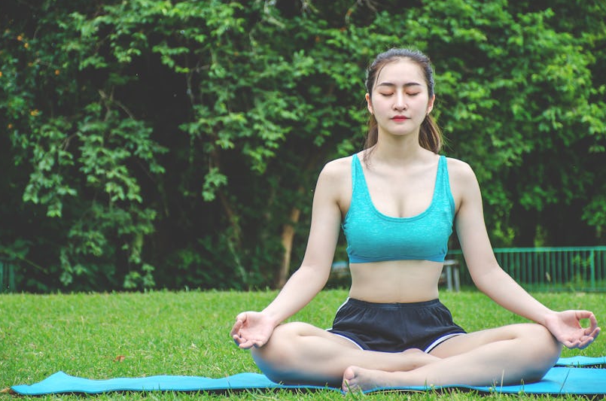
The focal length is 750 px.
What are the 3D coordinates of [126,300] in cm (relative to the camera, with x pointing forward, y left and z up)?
(718, 169, -96)

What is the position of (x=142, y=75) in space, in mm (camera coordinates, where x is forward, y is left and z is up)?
(10750, 2303, 1795)

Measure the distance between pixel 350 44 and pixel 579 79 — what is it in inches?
128

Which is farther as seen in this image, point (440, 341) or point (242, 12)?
point (242, 12)

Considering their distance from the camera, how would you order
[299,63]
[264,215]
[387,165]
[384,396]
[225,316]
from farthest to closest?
[264,215]
[299,63]
[225,316]
[387,165]
[384,396]

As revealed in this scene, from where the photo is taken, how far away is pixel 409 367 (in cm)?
315

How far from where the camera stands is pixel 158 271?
11530 mm

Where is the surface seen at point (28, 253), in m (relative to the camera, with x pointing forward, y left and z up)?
(10.61, 3.88, -0.76)

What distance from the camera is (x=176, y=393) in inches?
123

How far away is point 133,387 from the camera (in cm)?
318

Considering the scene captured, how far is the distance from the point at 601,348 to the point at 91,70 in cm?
777

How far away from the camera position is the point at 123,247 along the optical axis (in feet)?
33.4

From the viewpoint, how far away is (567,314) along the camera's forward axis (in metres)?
3.02

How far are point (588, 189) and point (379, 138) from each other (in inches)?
470

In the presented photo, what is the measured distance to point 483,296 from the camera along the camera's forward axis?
827cm

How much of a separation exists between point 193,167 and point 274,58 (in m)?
2.13

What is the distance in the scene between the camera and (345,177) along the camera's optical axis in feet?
11.3

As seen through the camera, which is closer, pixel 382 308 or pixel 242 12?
pixel 382 308

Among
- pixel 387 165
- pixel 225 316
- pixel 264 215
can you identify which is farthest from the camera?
pixel 264 215

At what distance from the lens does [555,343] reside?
10.1 feet

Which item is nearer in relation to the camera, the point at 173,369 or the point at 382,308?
the point at 382,308

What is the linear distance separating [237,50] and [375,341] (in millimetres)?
7478

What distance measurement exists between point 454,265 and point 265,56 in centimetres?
653
